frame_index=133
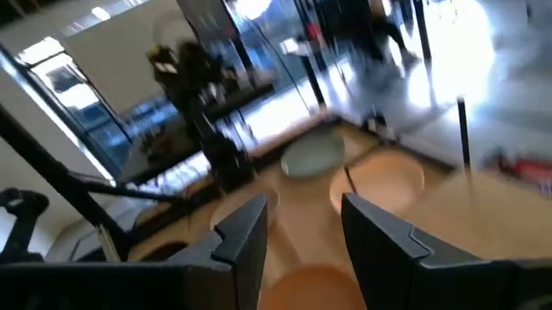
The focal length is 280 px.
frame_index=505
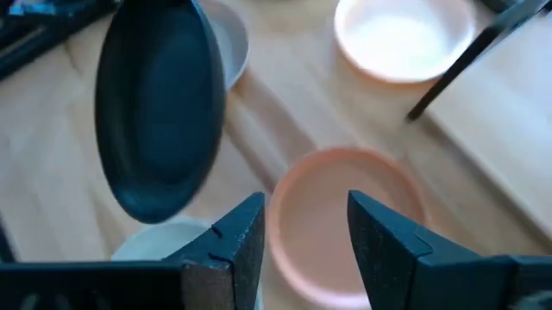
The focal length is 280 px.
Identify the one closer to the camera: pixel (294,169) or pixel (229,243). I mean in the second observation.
Depth-wise, of pixel (294,169) and pixel (229,243), the nearer is pixel (229,243).

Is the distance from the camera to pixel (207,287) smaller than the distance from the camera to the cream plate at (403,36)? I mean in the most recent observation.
yep

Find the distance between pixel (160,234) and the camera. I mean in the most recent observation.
The image puts pixel (160,234) at a depth of 34 cm.

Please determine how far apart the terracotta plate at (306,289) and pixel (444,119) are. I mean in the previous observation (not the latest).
The terracotta plate at (306,289) and pixel (444,119) sit about 222 cm from each other.

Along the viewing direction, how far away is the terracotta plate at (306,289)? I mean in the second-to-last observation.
The camera is separated from the terracotta plate at (306,289) by 46 cm.

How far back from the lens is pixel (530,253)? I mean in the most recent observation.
In camera coordinates, pixel (530,253) has a depth of 32 cm.

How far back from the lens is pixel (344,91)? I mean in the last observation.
Along the camera's viewing axis, pixel (344,91) is 39 cm out.

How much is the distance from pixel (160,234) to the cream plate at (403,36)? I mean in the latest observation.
Between pixel (160,234) and the cream plate at (403,36), the distance is 43 cm.

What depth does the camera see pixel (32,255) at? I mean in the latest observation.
From where the picture was taken, pixel (32,255) is about 37 cm away.

